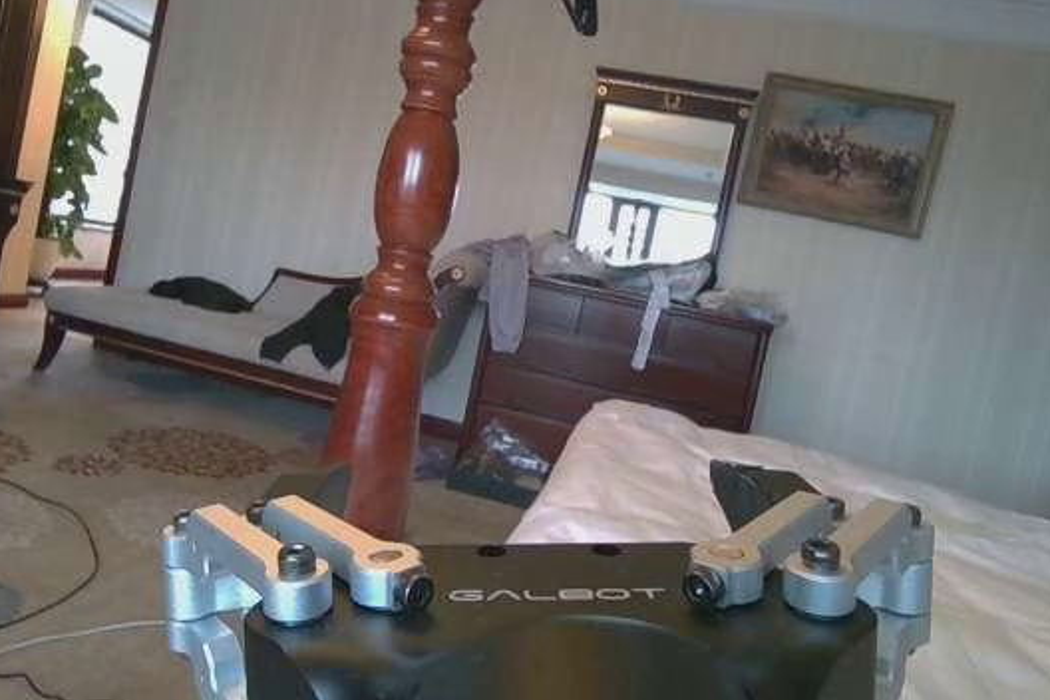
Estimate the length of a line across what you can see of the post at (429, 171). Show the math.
True size ≈ 7.4 cm
Edges: (380, 164), (457, 176)
Size in pixels = √((457 - 380)² + (176 - 164)²) = 78 px
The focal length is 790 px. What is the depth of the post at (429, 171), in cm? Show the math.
Depth = focal length · true size / size in pixels = 790 · 7.4 / 78 = 74.9 cm
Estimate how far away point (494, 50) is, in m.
3.83
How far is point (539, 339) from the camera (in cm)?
330.1
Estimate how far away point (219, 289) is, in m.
3.97
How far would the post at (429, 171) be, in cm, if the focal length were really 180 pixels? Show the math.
Depth = focal length · true size / size in pixels = 180 · 7.4 / 78 = 17.1 cm
